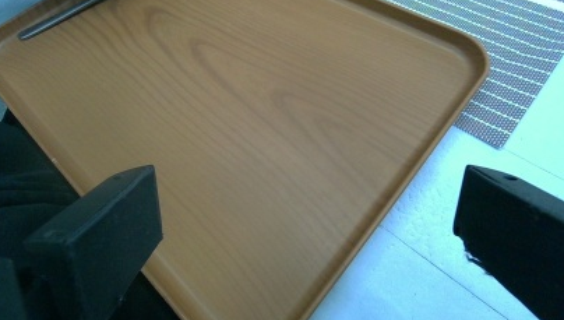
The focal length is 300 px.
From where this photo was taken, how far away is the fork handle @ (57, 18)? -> The z-distance from the camera to the fork handle @ (57, 18) is 299 mm.
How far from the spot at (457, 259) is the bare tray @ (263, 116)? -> The real-world distance between the bare tray @ (263, 116) and the spot at (457, 259) is approximately 149 mm.
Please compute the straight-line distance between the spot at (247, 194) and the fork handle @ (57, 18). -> The actual distance between the spot at (247, 194) and the fork handle @ (57, 18) is close to 283 mm.
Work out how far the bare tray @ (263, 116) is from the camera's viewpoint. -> From the lens, the bare tray @ (263, 116) is about 220 mm away.
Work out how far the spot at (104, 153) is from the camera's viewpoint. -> From the lens, the spot at (104, 153) is about 218 mm away.
